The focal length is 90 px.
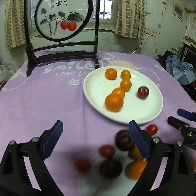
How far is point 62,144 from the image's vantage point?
0.167 metres

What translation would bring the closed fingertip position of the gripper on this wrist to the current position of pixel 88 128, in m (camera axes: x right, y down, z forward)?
(-0.018, 0.036, 0.070)

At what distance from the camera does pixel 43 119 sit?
0.202 meters

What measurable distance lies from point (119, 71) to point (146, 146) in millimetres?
326

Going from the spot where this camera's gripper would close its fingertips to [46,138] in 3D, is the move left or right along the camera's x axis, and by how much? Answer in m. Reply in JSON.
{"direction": "left", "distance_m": 0.044}

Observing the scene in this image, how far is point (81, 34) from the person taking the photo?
81.7 centimetres

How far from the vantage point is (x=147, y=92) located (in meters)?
0.251

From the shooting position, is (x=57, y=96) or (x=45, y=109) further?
(x=57, y=96)

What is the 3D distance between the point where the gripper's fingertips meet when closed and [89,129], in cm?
7.9

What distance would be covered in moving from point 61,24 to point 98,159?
0.479 metres

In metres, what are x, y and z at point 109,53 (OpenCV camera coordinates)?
(0.070, -0.273, 0.517)

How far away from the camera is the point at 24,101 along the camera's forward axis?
0.754 ft

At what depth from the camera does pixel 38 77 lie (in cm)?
32.4

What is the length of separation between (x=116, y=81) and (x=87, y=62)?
0.184 metres

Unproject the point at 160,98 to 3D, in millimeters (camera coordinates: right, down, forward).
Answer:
(200, 2, 250)

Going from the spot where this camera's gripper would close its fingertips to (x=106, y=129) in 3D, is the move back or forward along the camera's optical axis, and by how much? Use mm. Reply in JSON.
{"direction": "forward", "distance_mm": 70}

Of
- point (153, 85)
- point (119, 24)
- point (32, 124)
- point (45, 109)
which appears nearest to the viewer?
point (32, 124)

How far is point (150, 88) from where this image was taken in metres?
0.300

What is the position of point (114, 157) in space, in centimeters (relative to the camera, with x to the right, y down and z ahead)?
(3.4, 12.1, 15.8)

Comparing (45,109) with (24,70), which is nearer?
(45,109)

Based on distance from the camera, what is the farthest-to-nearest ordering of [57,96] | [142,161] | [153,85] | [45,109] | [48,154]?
[153,85] → [57,96] → [45,109] → [142,161] → [48,154]

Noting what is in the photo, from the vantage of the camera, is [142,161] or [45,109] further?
[45,109]

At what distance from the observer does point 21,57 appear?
2.644 ft

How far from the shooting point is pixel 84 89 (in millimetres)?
243

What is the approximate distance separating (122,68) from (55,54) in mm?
320

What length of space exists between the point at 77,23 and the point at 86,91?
0.283 metres

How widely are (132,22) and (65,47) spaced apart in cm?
76.3
